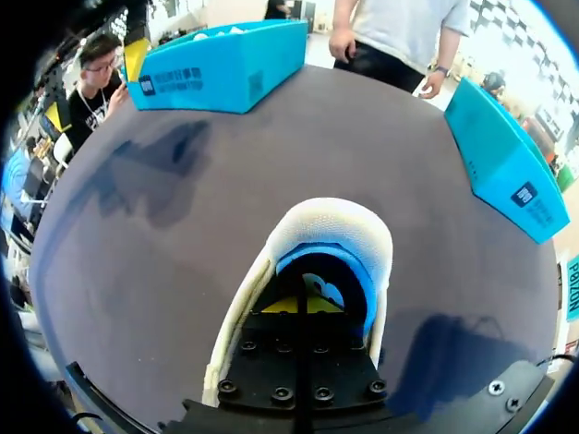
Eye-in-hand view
Input: Which has more distance from the camera: point (271,85) or point (192,138)?
Output: Point (271,85).
Input: Which has more distance from the camera: point (299,107) or point (159,317)?
Output: Point (299,107).
Input: Which has more distance from the camera: point (162,230) or point (392,355)?
Output: Point (162,230).
Input: Give the depth of point (268,291) relative to the camera. A rough figure will do.
Output: 0.09 m.
Input: Please estimate how far point (392,355) lies from point (271,85). A rough figure will do.
Output: 0.44 m.
